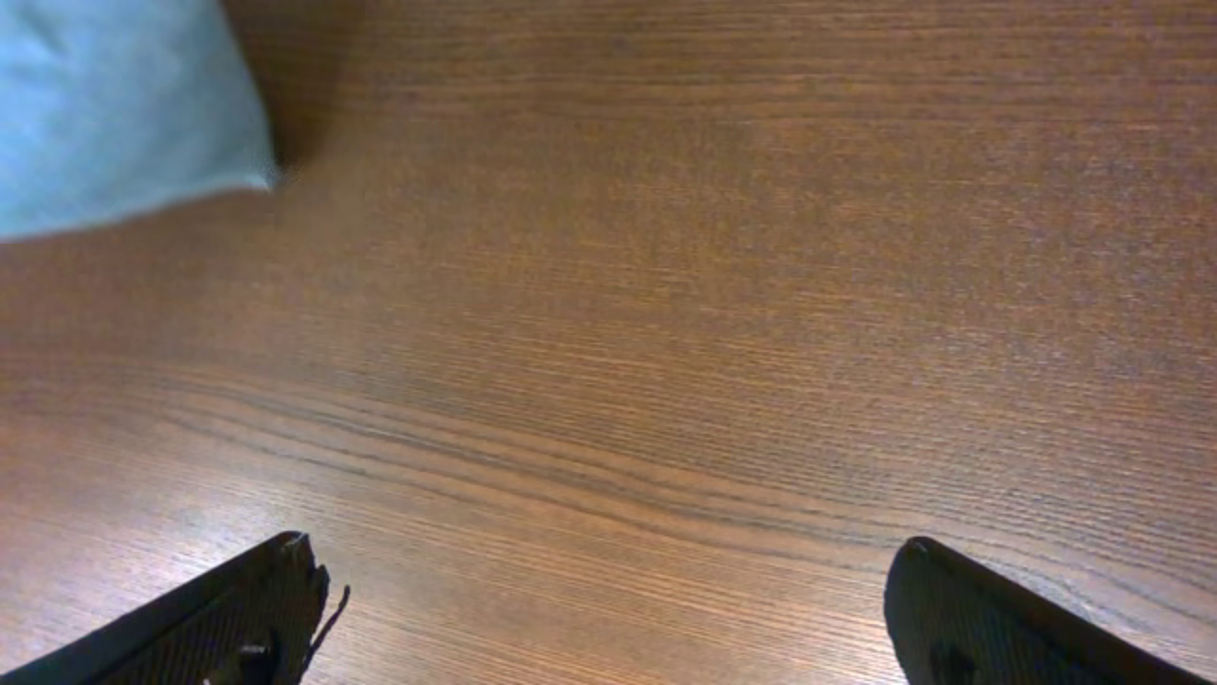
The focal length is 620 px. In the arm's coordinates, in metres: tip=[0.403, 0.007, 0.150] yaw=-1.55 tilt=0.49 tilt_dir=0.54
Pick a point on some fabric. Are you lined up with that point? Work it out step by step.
Fabric: pixel (134, 117)
Spot straight below the gripper: (705, 424)
Offset right in the picture ≈ -0.215 m
Offset up in the picture ≈ 0.120 m
Picture right, in the arm's axes = (cos(yaw), sin(yaw)) = (cos(-1.55), sin(-1.55)) = (0.021, -1.000)
Picture up, in the arm's axes = (-sin(yaw), cos(yaw)) = (1.000, 0.021)
Move = offset right * picture right + offset up * picture up = -0.215 * (0.021, -1.000) + 0.120 * (1.000, 0.021) = (0.115, 0.218) m
Goal = tip + move = (0.403, 0.007) + (0.115, 0.218) = (0.518, 0.225) m
Distance to move = sqrt(0.115^2 + 0.218^2) = 0.246 m
Lined up (within 0.02 m)? 0.246 >= 0.02, so no
